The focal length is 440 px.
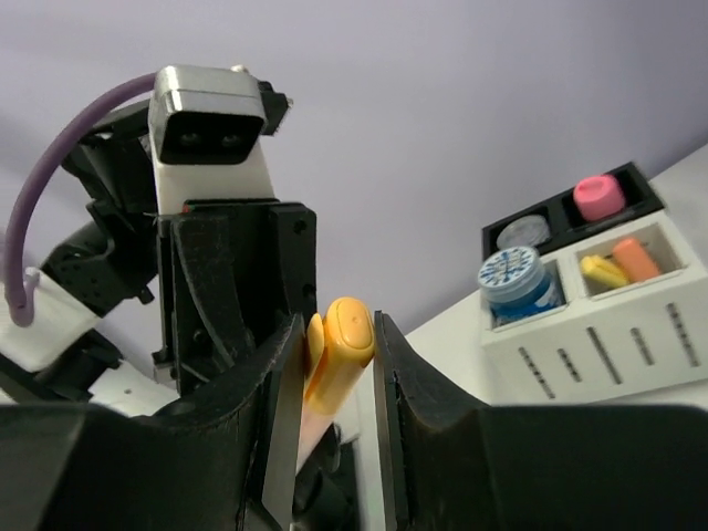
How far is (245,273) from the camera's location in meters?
0.218

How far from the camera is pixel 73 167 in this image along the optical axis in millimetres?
260

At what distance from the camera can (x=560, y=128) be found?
64.1 centimetres

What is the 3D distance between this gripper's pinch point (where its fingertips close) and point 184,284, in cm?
8.7

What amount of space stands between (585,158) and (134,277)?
64.4cm

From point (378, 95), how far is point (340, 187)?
14.0 centimetres

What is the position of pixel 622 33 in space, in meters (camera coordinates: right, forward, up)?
(0.366, 0.594, 0.323)

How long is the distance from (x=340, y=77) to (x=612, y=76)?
1.272 feet

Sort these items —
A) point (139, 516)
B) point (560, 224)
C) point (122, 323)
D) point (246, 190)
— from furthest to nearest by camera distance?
point (122, 323)
point (560, 224)
point (246, 190)
point (139, 516)

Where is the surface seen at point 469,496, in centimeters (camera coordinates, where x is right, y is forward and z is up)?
(1.0, 3.6, -1.9)

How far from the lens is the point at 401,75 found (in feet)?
1.955

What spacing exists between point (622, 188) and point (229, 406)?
537mm

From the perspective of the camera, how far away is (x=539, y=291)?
15.88 inches

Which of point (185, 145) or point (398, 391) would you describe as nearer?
point (398, 391)

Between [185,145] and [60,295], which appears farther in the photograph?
[60,295]

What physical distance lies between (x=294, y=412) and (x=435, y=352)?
564 millimetres

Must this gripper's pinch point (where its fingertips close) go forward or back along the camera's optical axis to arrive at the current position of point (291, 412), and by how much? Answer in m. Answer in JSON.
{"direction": "back", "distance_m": 0.044}

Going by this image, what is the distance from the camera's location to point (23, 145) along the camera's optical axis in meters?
0.593

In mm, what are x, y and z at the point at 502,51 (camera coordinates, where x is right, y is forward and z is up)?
(200, 592, 297)

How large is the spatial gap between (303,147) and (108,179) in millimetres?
408

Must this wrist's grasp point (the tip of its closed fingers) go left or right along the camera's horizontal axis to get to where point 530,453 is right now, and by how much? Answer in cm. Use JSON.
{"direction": "right", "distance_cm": 1.8}

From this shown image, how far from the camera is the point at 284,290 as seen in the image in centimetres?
21.0

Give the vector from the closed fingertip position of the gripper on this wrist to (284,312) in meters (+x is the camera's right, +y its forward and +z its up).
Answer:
(-0.029, 0.064, -0.002)

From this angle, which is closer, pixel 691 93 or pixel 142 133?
pixel 142 133

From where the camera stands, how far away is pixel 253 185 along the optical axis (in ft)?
0.733

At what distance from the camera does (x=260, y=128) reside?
0.197m

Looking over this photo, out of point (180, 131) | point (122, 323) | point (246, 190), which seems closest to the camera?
point (180, 131)
